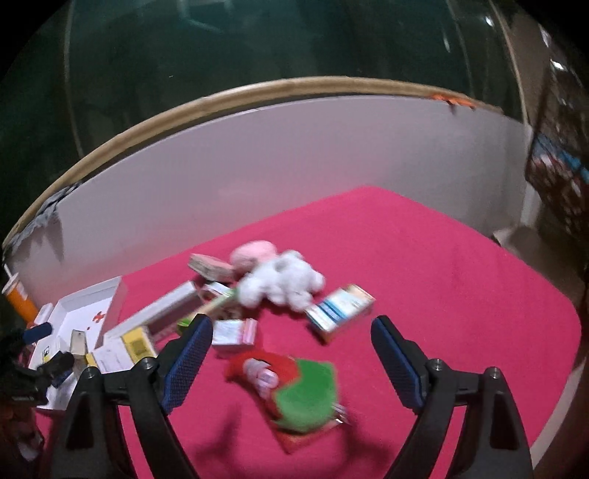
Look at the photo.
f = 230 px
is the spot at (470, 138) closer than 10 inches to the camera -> No
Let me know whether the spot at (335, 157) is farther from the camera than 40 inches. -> No
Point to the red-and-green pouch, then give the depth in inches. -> (295, 391), 5.1 inches
